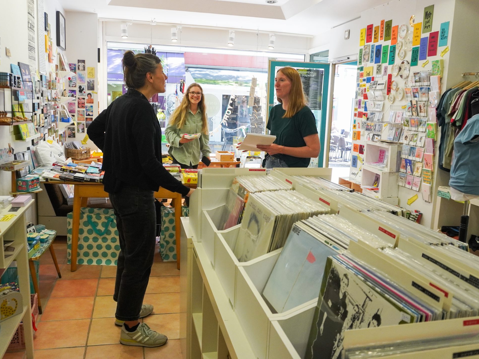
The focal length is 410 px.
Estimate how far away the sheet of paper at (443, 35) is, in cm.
431.6
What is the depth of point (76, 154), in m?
5.734
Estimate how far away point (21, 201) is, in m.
2.371
